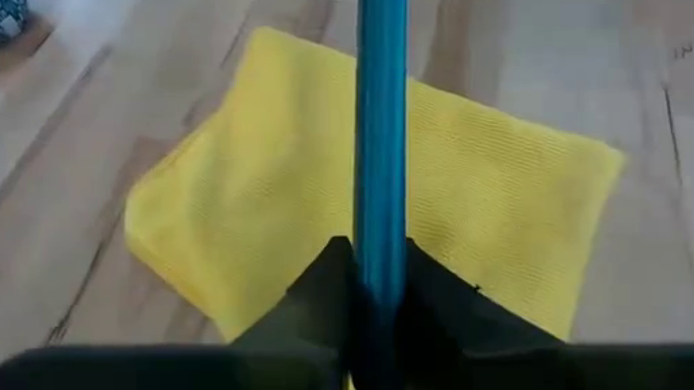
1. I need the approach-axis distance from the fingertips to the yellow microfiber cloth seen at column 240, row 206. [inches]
4
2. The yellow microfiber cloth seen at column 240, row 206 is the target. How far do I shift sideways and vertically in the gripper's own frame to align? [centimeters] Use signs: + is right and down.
(-6, 3)
